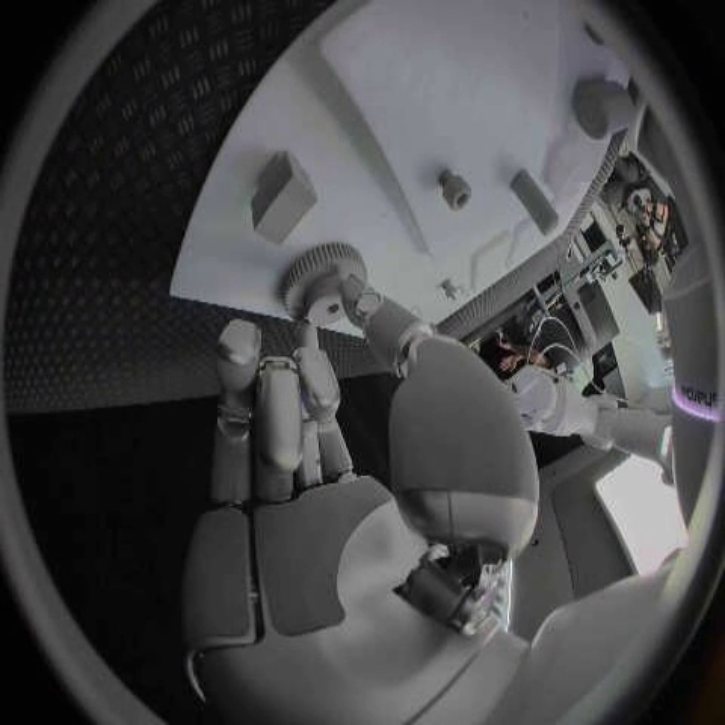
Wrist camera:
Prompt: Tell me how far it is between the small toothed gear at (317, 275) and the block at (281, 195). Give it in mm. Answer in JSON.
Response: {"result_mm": 65}

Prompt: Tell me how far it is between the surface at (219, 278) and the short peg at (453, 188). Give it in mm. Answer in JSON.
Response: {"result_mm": 130}

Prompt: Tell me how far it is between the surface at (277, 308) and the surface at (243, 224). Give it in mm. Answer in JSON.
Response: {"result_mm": 70}

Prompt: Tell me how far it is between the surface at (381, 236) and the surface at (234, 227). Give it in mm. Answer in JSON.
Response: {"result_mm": 91}

